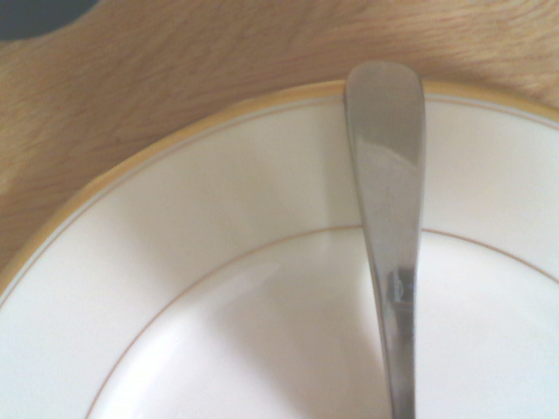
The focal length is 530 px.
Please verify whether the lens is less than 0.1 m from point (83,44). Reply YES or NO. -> NO.
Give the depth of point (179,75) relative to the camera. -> 0.185 m.
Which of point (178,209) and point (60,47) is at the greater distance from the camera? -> Point (60,47).
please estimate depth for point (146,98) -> 0.185 m.
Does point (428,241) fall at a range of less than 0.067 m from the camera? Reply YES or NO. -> NO.
